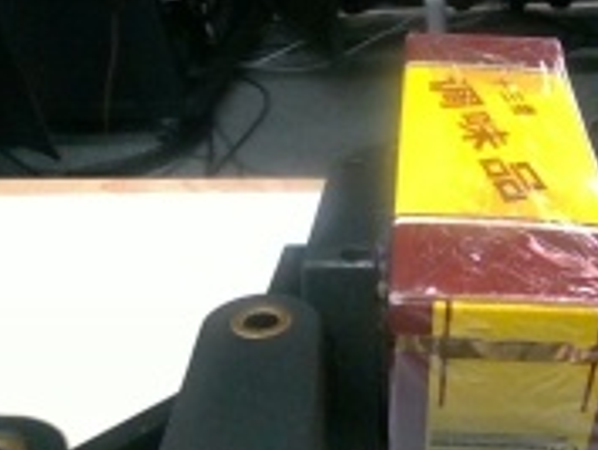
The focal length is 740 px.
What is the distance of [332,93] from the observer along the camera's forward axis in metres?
1.89

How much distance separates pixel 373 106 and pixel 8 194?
1405mm

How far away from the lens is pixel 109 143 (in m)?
1.75

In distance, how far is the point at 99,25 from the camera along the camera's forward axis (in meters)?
1.55

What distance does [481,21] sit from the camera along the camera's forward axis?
2.02 metres

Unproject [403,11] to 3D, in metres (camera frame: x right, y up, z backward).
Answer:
(0.307, 0.619, -2.080)

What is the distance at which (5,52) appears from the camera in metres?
1.46

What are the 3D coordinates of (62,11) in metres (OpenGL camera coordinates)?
(-0.464, 0.428, -1.523)

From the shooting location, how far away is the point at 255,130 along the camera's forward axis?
1811 mm

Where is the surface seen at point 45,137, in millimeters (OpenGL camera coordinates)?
(-512, 185, -1597)

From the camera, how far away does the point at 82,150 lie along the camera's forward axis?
172.2cm

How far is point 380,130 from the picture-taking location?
5.617 ft

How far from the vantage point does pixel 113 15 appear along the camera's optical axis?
1.54 m
